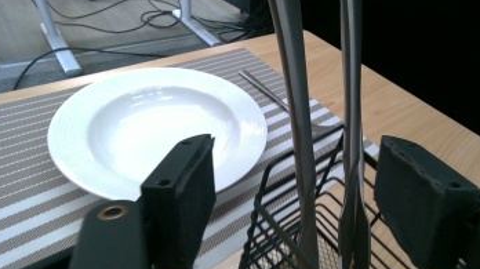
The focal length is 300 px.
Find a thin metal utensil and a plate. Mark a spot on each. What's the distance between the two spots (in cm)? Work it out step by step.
Thin metal utensil: at (264, 88), depth: about 44.5 cm
Plate: at (119, 123), depth: about 33.0 cm
Difference in the image plane: about 17.0 cm
Depth difference = 44.5 - 33.0 = 11.5 cm
Total distance = sqrt(difference in the image plane^2 + depth difference^2) = sqrt(17.0^2 + 11.5^2) = 20.5 cm
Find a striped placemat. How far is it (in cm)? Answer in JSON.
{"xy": [39, 206], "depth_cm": 26.1}
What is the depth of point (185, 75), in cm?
38.2
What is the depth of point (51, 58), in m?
1.45
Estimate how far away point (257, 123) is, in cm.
33.8
